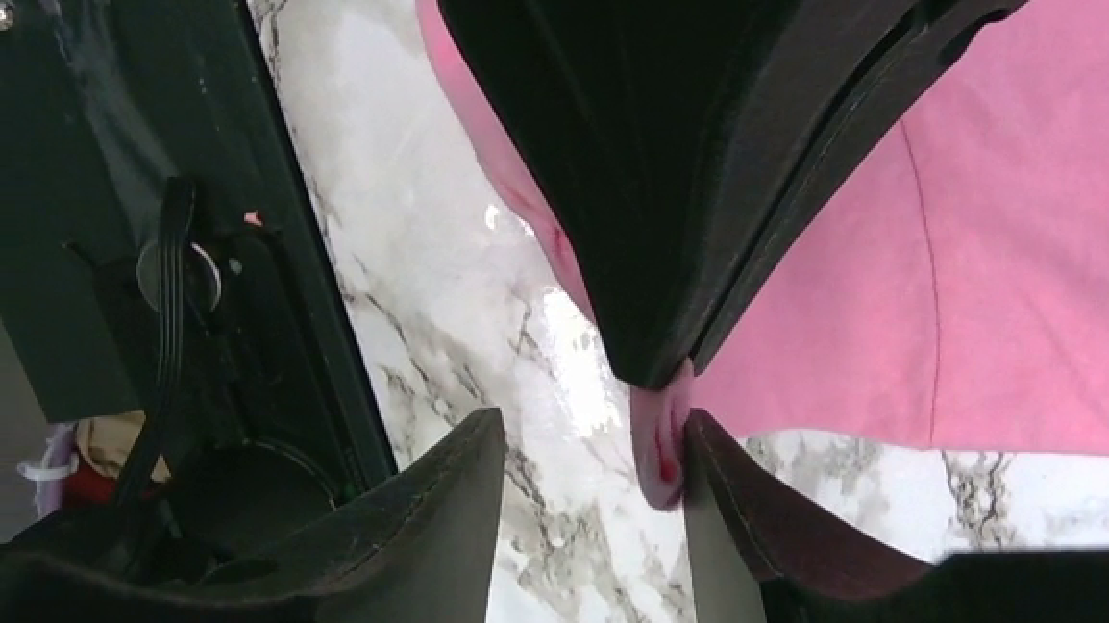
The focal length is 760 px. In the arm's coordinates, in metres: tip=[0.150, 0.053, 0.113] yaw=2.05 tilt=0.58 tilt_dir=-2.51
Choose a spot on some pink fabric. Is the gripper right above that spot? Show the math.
Pink fabric: pixel (1010, 285)
Where the gripper would land: (631, 294)
Gap right in the image: about 0.119 m
Gap up in the image: about 0.005 m
Image right, in the arm's axes = (cos(yaw), sin(yaw)) = (cos(2.05), sin(2.05)) = (-0.461, 0.887)
Image up, in the arm's axes = (-sin(yaw), cos(yaw)) = (-0.887, -0.461)
Move = gap right * image right + gap up * image up = 0.119 * (-0.461, 0.887) + 0.005 * (-0.887, -0.461) = (-0.059, 0.103) m
New position = tip + move = (0.150, 0.053) + (-0.059, 0.103) = (0.091, 0.156) m
Distance to move = sqrt((-0.059)^2 + 0.103^2) = 0.119 m
Lined up (within 0.02 m)? 0.119 >= 0.02, so no
